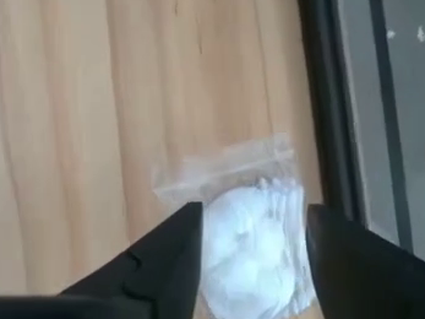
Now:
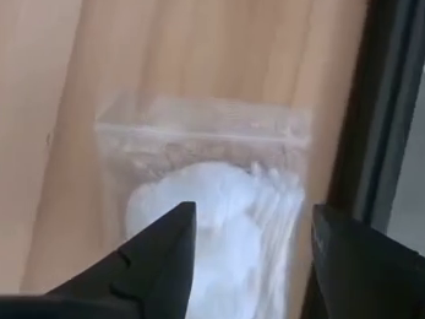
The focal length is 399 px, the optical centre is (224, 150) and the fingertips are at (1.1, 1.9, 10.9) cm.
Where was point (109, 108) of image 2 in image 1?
[157, 178]
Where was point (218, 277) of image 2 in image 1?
[262, 264]
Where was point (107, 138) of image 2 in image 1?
[163, 197]
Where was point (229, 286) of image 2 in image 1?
[271, 267]
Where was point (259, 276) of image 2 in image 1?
[290, 255]
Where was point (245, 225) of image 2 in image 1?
[268, 223]
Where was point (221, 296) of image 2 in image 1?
[267, 275]
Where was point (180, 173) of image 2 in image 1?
[215, 204]
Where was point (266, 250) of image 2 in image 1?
[289, 236]
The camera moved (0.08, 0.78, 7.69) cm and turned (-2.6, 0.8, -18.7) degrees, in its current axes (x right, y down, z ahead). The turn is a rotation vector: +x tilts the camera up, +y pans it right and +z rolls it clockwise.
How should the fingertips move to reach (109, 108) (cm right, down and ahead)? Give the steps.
Match in image 1: (157, 178)
Lens distortion: small
With the camera's turn undone = (157, 178) rotated by (2.6, -0.8, 18.7) degrees = (149, 136)
Parallax in x = 149 − 109 = 40 px
Pixels from centre = 149 − 224 = -75 px
Depth = (focal length × move right − pixels from centre × move ahead) ÷ parallax = (399 × 0.08 − (-75) × 7.69) ÷ 40 = (31.92 − (-576.75)) ÷ 40 = 608.67 ÷ 40 = 15.2 cm
Right of the camera = (x − centre x) × depth ÷ focal length = (109 − 224) × 15.2 ÷ 399 = -4.4 cm
Down from the camera = (y − centre y) × depth ÷ focal length = (108 − 150) × 15.2 ÷ 399 = -1.6 cm
Offset = (right, down, depth) − fingertips = (-4.4, -1.6, 15.2) − (1.1, 1.9, 10.9) = (-5.5, -3.5, 4.3) cm
Between the fingers? no
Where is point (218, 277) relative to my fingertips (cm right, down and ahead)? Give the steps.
Match in image 1: (262, 264)
Lens distortion: small
With the camera's turn undone = (262, 264) rotated by (2.6, -0.8, 18.7) degrees = (221, 250)
Parallax in y = 250 − 277 = -27 px
Pixels from centre = 250 − 150 = 100 px
Depth = (focal length × move down − pixels from centre × move ahead) ÷ parallax = (399 × 0.78 − 100 × 7.69) ÷ (-27) = (311.22 − 769) ÷ (-27) = -457.78 ÷ (-27) = 17.0 cm
Right of the camera = (x − centre x) × depth ÷ focal length = (218 − 224) × 17.0 ÷ 399 = -0.3 cm
Down from the camera = (y − centre y) × depth ÷ focal length = (277 − 150) × 17.0 ÷ 399 = 5.4 cm
Offset = (right, down, depth) − fingertips = (-0.3, 5.4, 17.0) − (1.1, 1.9, 10.9) = (-1.4, 3.5, 6.1) cm
Between the fingers? no
